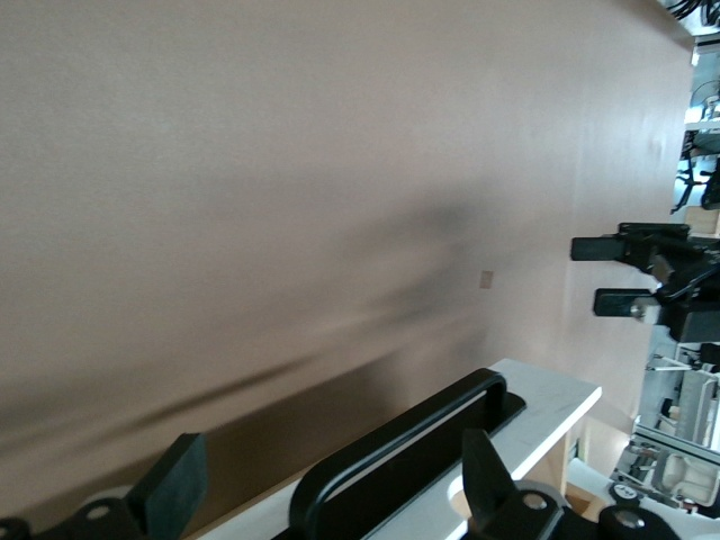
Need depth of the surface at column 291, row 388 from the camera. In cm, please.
approx. 37 cm
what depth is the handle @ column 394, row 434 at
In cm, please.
approx. 22 cm
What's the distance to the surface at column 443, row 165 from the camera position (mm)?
approx. 461 mm
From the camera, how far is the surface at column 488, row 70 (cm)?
approx. 49 cm
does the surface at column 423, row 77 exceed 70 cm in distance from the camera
no
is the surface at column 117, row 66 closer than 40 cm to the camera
yes
